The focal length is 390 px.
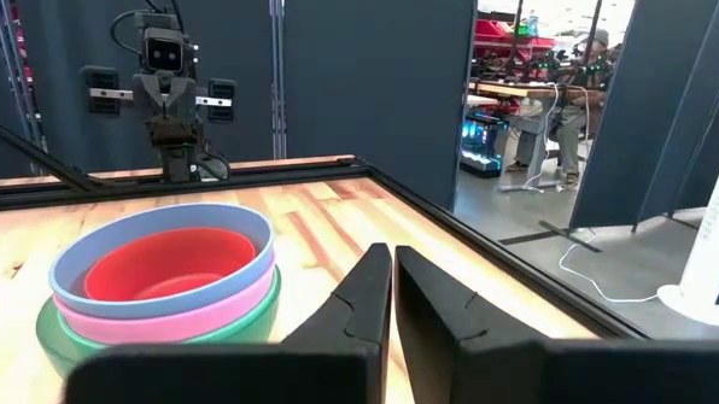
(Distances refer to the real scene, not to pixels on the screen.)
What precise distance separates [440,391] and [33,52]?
1.628 m

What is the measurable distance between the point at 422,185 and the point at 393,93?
0.441m

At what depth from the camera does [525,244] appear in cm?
236.1

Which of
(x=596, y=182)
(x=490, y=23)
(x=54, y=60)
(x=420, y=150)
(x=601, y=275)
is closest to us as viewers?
(x=54, y=60)

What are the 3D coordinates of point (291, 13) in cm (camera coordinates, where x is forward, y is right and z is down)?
(137.4, -24.2, -66.8)

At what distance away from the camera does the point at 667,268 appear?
2130 mm

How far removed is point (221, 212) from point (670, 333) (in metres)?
1.959

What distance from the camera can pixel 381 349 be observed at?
55 millimetres

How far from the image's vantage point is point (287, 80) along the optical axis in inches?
56.94

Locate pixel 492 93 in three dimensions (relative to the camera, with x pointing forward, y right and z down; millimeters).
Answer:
(3295, 1125, -917)

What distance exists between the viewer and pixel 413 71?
1.588m

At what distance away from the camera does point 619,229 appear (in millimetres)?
2608

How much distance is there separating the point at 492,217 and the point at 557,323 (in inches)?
96.81

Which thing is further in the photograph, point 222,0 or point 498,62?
point 498,62

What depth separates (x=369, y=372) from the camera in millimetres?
34

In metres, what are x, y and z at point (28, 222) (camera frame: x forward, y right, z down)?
(0.561, -0.485, 0.030)

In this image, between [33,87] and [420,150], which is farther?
[420,150]

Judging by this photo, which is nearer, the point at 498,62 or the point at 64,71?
the point at 64,71

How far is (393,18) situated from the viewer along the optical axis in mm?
1488

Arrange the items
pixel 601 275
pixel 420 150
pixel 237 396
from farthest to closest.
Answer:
pixel 601 275, pixel 420 150, pixel 237 396

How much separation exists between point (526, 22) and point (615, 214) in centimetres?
199.0

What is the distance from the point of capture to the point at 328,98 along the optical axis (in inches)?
59.72

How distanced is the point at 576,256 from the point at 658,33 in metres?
1.292
